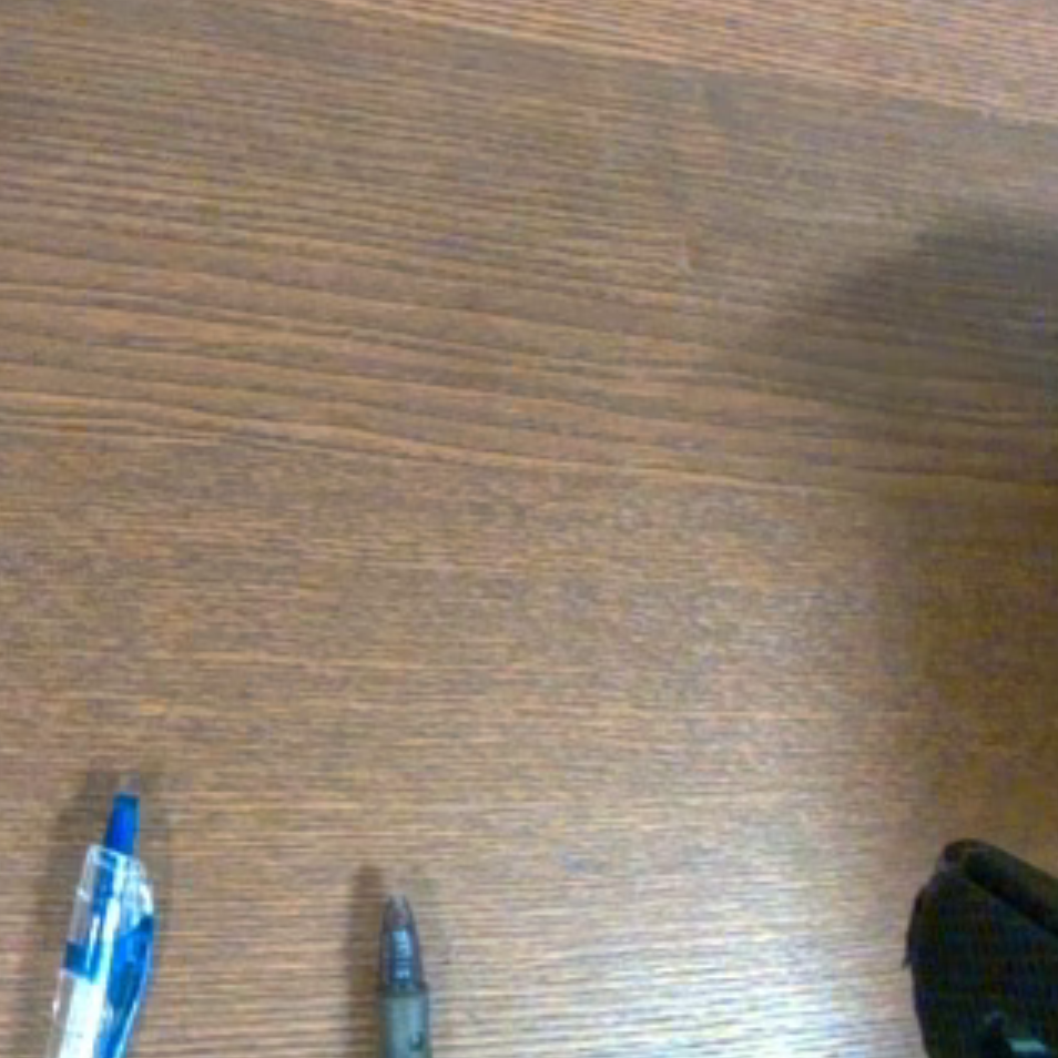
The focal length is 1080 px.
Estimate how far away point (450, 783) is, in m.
0.23
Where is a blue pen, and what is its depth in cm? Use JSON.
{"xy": [108, 973], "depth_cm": 20.3}
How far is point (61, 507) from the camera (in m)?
0.22
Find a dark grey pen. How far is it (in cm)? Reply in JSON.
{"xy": [410, 1049], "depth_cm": 21.5}
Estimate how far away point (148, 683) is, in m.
0.22
